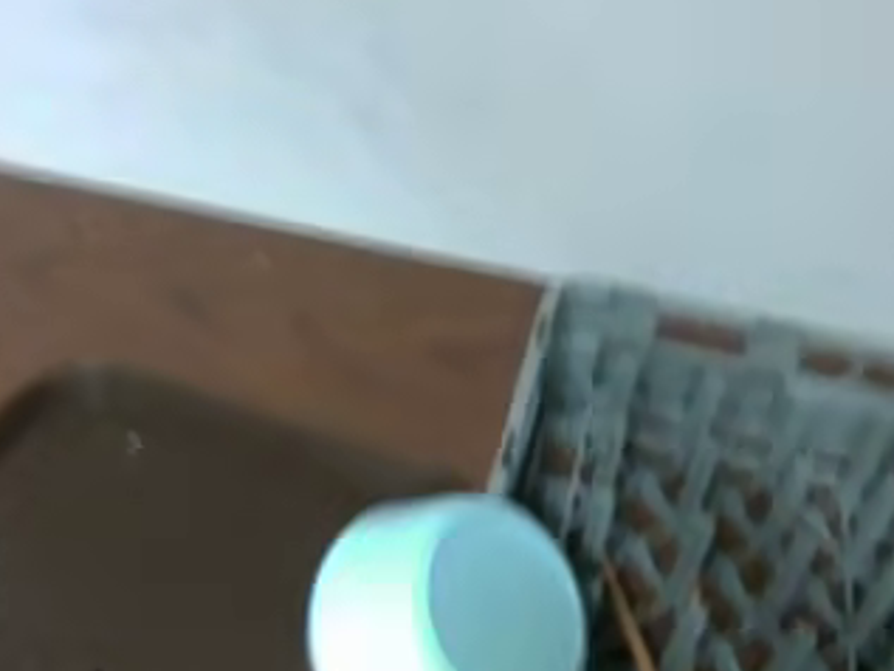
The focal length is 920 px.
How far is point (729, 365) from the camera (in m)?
0.593
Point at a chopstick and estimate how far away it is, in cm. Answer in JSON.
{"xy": [621, 599], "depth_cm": 51.0}
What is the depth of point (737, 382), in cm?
60.0
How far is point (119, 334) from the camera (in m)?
0.622
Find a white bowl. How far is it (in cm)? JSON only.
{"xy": [444, 599], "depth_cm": 34.0}
